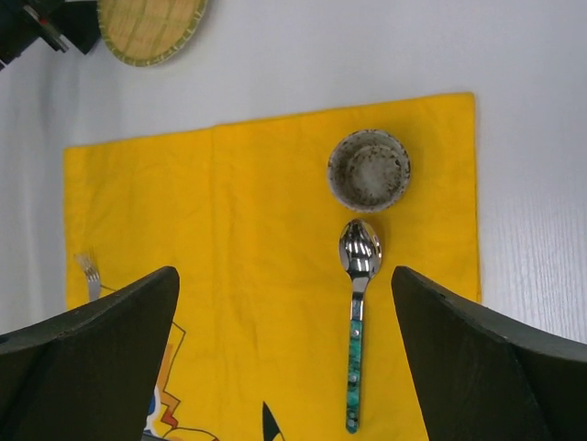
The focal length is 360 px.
[INFO] cup (x, y): 369,170
[INFO] the point at 365,134 z-depth (cm): 30.9
[INFO] camera-to-spoon distance (cm): 34.4
[INFO] depth to the point at 530,265 (cm): 29.4
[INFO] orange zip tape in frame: No
